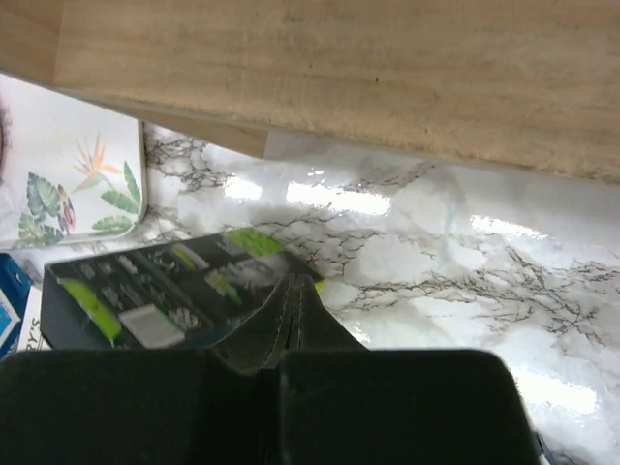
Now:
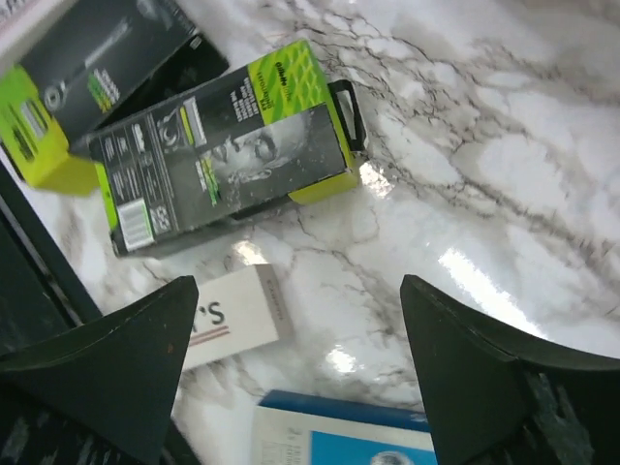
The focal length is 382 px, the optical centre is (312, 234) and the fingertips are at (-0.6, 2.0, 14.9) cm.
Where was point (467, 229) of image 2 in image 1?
[387, 319]
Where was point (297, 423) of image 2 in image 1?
out of view
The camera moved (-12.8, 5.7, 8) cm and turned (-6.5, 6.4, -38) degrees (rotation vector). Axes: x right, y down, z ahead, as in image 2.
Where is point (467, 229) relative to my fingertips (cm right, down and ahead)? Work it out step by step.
Match in image 1: (387, 319)
Lens distortion: small
Corrected for the turn = (387, 319) rotated by (6.5, -6.4, 38) degrees = (293, 291)
Parallax in x = 293 − 467 = -174 px
Pixels from centre = 293 − 312 = -19 px
Depth = (focal length × move right − pixels from centre × move ahead) / parallax = (382 × (-12.8) − (-19) × 8) / (-174) = (-4889.6 − (-152)) / (-174) = -4737.6 / (-174) = 27.2 cm
Right of the camera = (x − centre x) × depth / focal length = (467 − 312) × 27.2 / 382 = 11.0 cm
Down from the camera = (y − centre y) × depth / focal length = (229 − 234) × 27.2 / 382 = -0.4 cm
Offset = (right, down, depth) − fingertips = (11.0, -0.4, 27.2) − (-0.6, 2.0, 14.9) = (11.6, -2.4, 12.3) cm
If I closed now, would that point be between the fingertips? no
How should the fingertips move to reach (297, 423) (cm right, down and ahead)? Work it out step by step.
Match in image 1: out of view, so can't triangulate
Depth ≈ 25.5 cm
Right of the camera ≈ -1.0 cm
Down from the camera ≈ 12.8 cm
Offset = (right, down, depth) − fingertips = (-1.0, 12.8, 25.5) − (-0.6, 2.0, 14.9) = (-0.4, 10.8, 10.6) cm
If I closed now, would that point be between the fingertips? no
